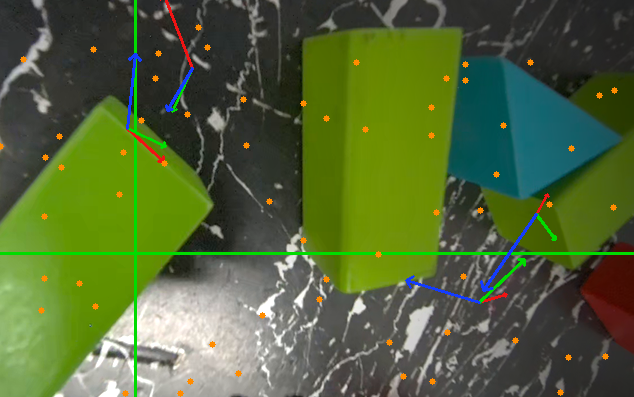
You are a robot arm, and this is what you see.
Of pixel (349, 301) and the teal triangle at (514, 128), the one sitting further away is pixel (349, 301).
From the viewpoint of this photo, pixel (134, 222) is 7.0 centimeters away.
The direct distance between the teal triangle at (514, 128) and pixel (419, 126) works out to 2.9 centimeters.
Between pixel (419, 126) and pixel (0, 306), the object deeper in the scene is pixel (419, 126).
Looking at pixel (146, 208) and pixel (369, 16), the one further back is pixel (369, 16).
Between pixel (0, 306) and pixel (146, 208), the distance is 3.1 centimeters.
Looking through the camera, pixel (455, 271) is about 15.4 centimeters away.
